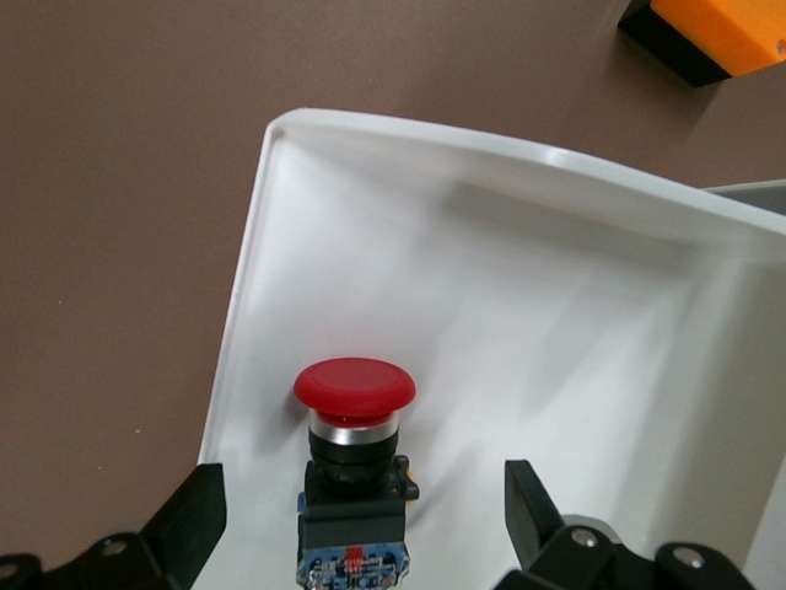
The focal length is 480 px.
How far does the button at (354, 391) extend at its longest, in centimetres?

3.8 cm

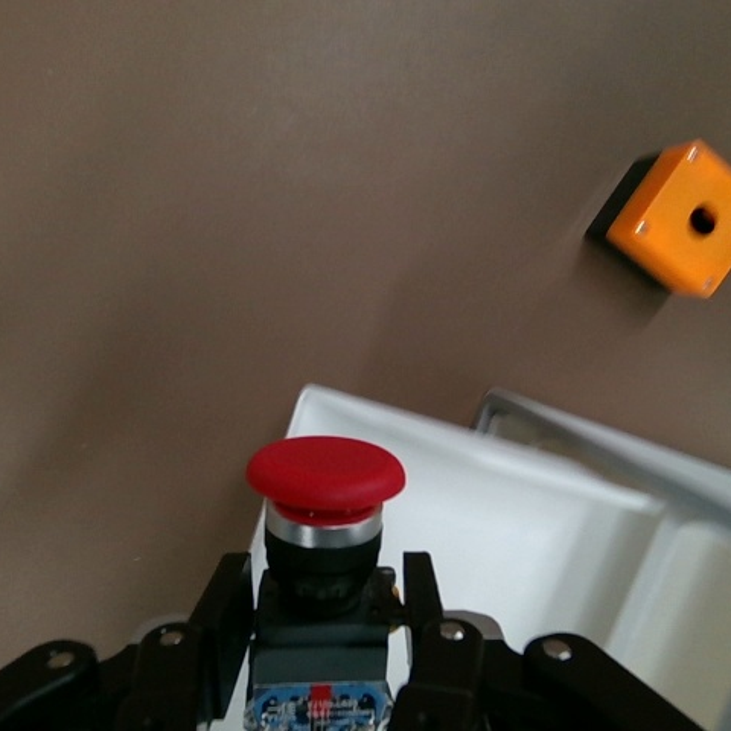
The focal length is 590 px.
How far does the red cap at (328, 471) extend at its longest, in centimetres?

3.8 cm

